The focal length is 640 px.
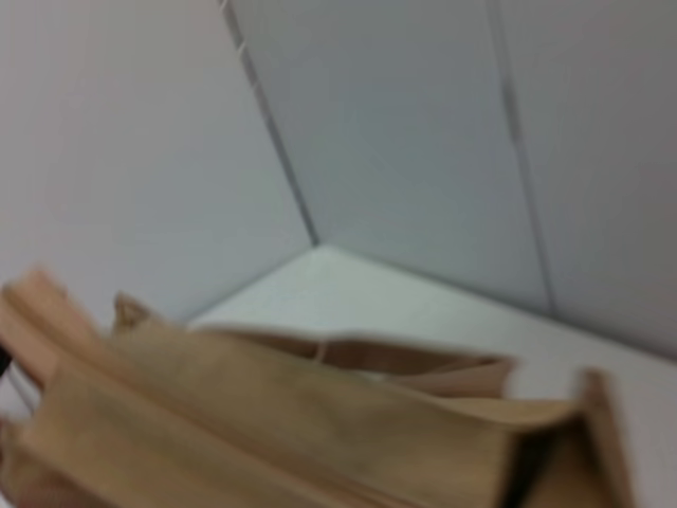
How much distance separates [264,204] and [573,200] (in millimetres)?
457

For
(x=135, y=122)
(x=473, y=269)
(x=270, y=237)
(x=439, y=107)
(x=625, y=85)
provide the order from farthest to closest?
(x=270, y=237) → (x=135, y=122) → (x=473, y=269) → (x=439, y=107) → (x=625, y=85)

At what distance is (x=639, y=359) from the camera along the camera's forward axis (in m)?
0.511

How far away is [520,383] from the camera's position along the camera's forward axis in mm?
530

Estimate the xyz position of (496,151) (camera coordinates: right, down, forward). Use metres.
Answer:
(0.129, -0.089, 0.547)

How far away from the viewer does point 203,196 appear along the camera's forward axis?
0.818m

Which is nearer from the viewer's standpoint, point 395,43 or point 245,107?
point 395,43

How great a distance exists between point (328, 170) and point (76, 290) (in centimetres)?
32.9

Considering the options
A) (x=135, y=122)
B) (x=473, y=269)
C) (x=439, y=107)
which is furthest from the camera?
(x=135, y=122)

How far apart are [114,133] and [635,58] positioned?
0.563 m

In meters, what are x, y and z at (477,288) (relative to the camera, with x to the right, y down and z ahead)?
(0.136, 0.034, 0.661)

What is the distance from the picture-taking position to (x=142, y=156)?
2.524 feet

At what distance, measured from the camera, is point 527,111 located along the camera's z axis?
0.503 m

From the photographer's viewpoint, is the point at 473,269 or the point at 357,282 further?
the point at 357,282

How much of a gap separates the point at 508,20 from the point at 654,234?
0.189 meters

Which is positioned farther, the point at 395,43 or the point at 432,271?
the point at 432,271

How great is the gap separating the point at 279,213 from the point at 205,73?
20.4cm

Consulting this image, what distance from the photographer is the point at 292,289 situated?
836 mm

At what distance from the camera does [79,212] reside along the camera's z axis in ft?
2.444

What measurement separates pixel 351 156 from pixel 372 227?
0.091 meters

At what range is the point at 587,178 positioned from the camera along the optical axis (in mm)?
491

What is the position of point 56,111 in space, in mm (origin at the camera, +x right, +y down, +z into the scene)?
(-318, -159, 713)

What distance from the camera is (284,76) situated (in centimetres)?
74.1
